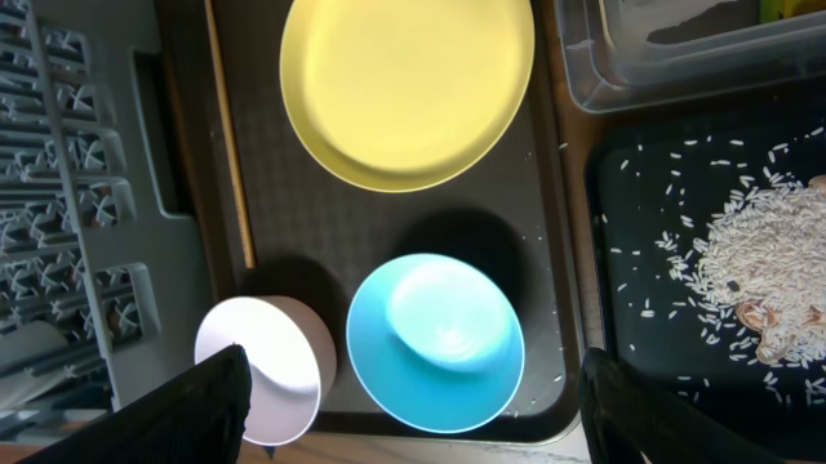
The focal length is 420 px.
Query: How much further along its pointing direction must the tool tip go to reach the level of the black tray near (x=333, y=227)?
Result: 9.3in from the fingertips.
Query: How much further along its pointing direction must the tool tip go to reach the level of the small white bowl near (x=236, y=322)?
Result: 8.2in from the fingertips.
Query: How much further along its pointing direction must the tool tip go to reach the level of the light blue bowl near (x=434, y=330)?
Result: 7.3in from the fingertips.
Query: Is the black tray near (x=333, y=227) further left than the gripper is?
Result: yes
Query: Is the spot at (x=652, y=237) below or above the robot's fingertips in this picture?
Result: The spot at (x=652, y=237) appears above the robot's fingertips in the picture.
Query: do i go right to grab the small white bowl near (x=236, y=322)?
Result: no
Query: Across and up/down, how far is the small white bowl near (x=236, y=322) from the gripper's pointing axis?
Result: It's 5.7in to the left and 5.6in down.
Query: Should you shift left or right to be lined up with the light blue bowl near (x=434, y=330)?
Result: Right!
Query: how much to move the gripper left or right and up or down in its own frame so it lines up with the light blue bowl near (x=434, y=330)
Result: You'd move 0.7in to the right and 5.1in down.
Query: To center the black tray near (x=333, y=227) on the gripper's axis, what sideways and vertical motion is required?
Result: It's 2.5in to the left and 2.6in down.
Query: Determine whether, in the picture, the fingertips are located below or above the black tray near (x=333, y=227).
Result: In the picture, the fingertips are below the black tray near (x=333, y=227).
